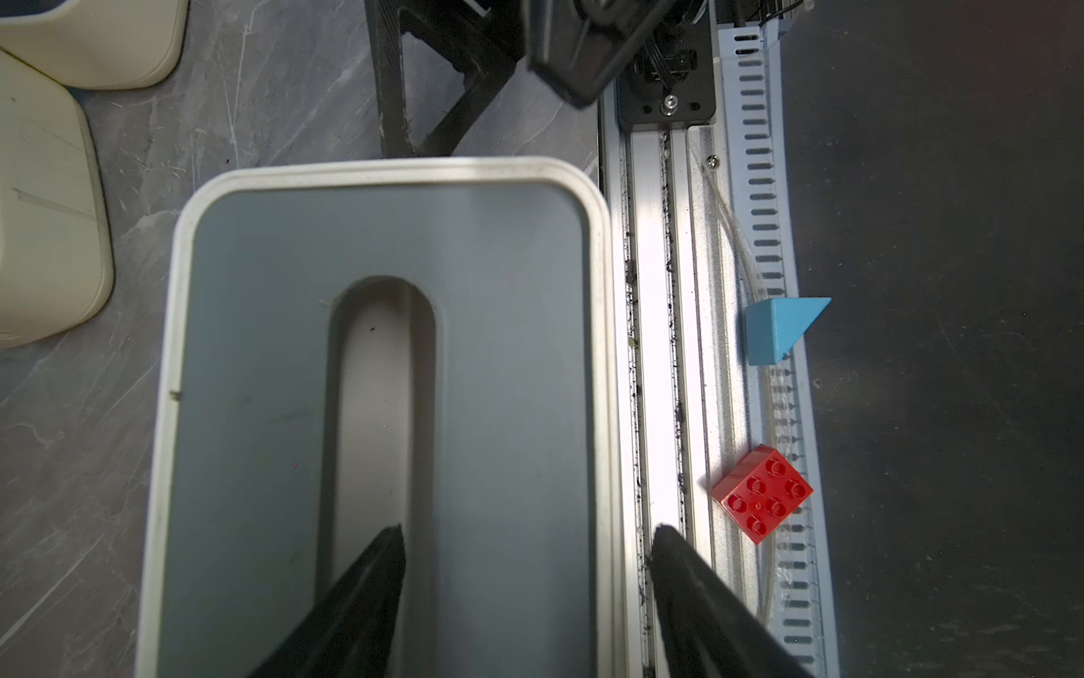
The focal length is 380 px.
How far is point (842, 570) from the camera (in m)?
0.25
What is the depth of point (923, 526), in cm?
24.7
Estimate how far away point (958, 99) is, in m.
0.28
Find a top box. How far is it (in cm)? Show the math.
Position in the image: (253, 380)
Opposite edges: (156, 417), (616, 417)
Apparent span = 616 - 156 = 460 px
Real span ≈ 11.9 cm
Distance from the camera = focal length * real span / apparent span = 380 * 11.9 / 460 = 9.8 cm
